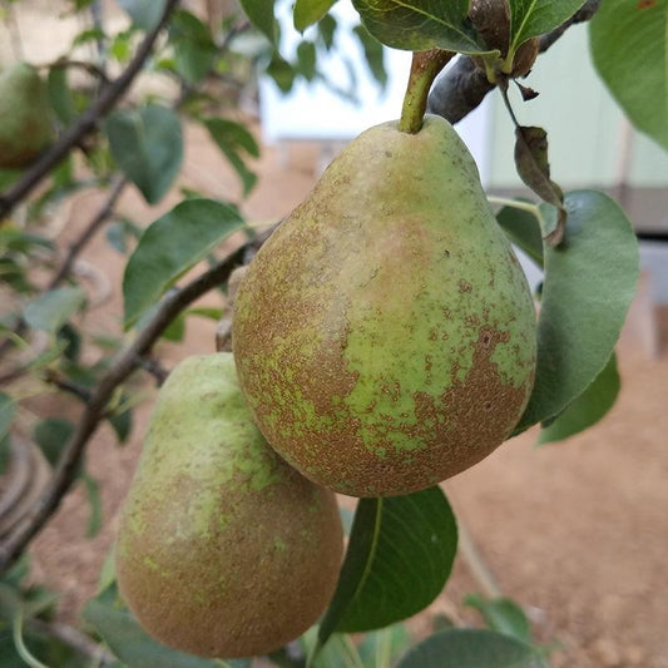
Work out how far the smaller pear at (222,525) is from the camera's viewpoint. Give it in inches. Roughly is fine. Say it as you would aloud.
thirteen inches
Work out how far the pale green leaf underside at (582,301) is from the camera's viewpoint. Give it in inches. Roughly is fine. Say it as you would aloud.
twelve inches
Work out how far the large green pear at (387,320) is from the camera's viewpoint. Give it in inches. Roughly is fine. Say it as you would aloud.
eleven inches
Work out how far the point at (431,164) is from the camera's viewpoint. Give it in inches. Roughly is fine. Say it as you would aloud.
eleven inches
